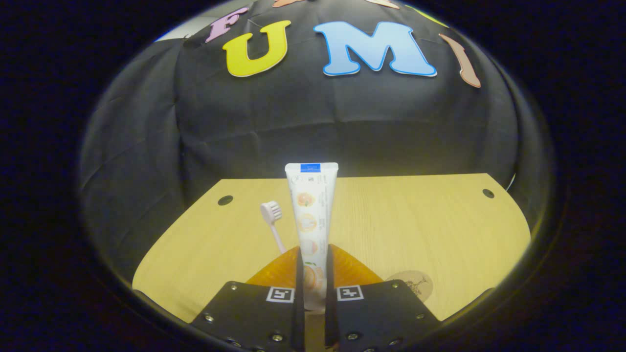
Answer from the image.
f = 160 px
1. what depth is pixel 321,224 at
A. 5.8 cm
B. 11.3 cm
B.
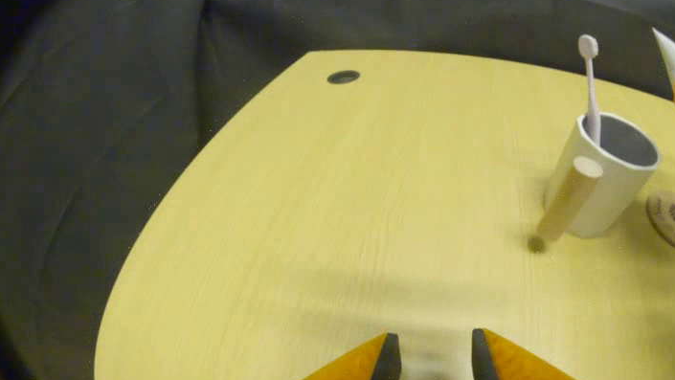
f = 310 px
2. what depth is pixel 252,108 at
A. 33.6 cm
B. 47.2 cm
B.
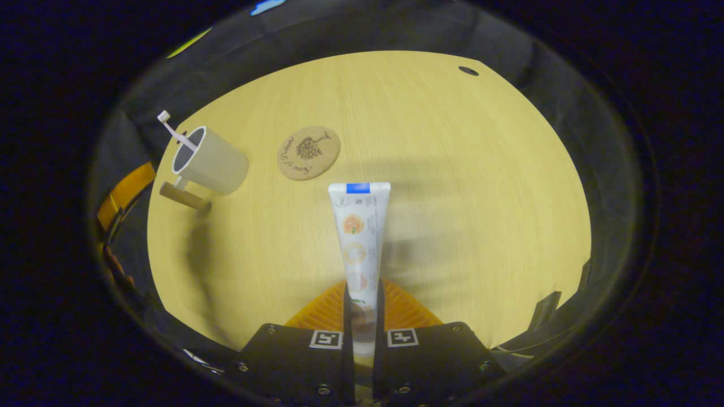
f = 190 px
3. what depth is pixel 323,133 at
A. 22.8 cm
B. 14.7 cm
A.
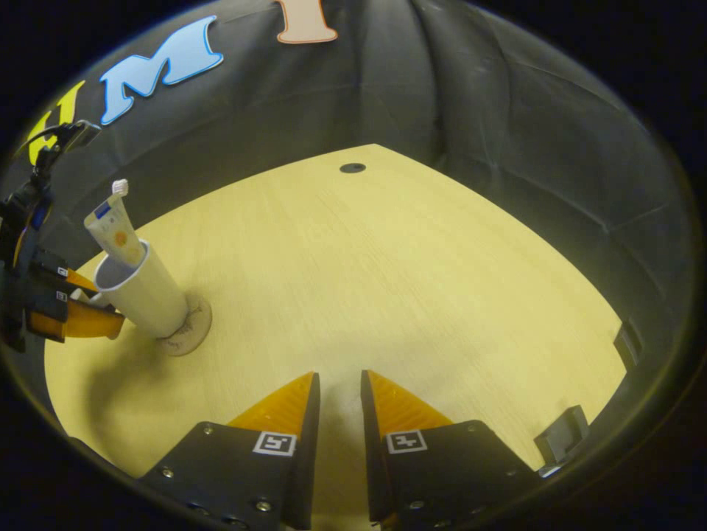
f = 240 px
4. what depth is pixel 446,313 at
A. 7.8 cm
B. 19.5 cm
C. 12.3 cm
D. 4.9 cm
B.
